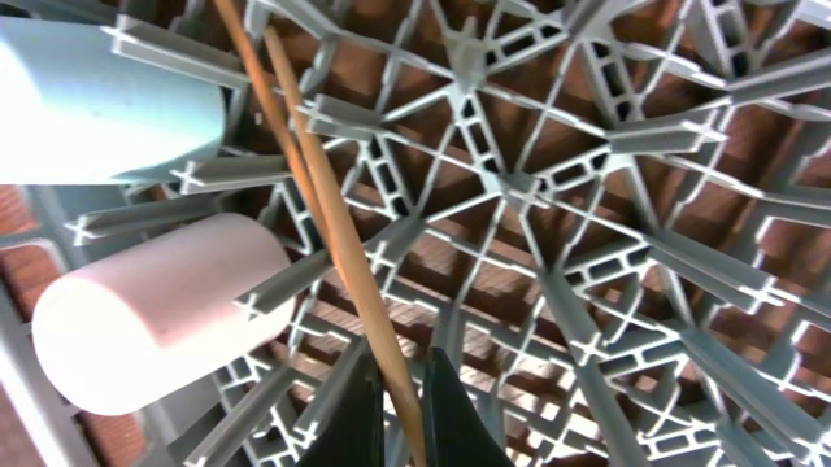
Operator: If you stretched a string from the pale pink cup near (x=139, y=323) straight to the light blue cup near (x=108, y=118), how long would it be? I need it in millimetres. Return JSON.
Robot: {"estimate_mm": 78}
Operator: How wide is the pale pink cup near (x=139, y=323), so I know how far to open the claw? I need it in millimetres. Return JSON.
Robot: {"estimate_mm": 61}
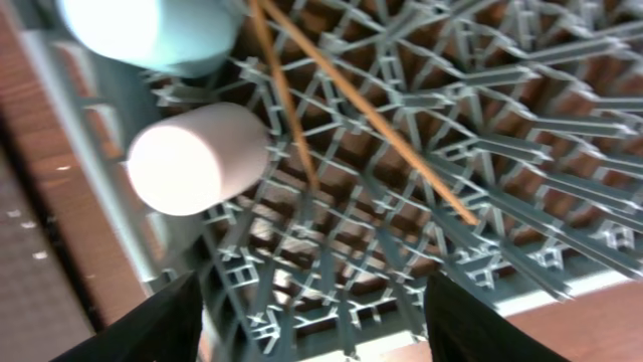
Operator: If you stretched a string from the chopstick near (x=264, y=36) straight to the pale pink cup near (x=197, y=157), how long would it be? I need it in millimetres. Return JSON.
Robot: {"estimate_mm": 122}
